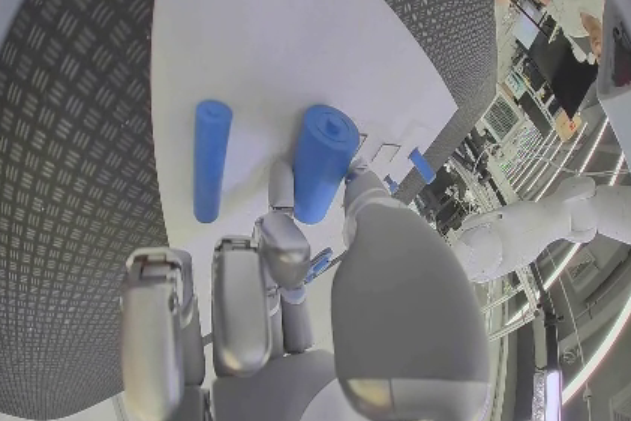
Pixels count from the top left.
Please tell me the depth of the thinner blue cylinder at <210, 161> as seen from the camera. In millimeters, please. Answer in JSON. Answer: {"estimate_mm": 76}
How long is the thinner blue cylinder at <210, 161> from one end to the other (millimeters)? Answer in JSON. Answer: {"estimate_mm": 52}
